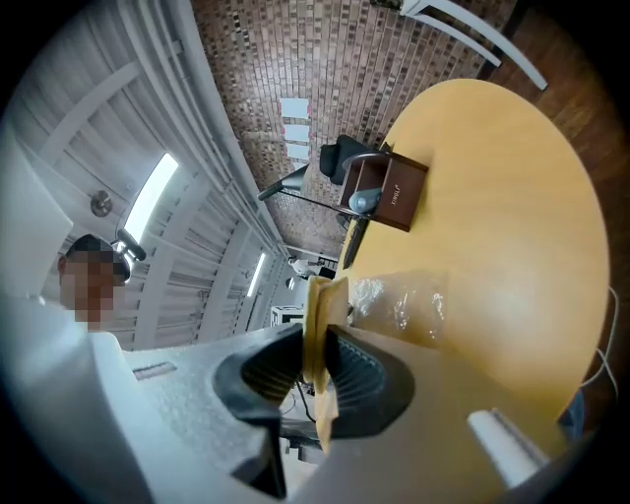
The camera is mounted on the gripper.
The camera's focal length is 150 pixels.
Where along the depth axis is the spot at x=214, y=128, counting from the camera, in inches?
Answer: approx. 56.6 in
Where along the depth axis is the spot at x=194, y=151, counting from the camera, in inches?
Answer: approx. 49.0 in
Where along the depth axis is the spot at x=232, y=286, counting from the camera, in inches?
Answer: approx. 147.0 in
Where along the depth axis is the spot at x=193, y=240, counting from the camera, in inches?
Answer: approx. 83.1 in
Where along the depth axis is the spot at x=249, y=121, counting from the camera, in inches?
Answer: approx. 52.9 in
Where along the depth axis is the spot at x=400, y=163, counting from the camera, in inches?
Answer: approx. 6.8 in
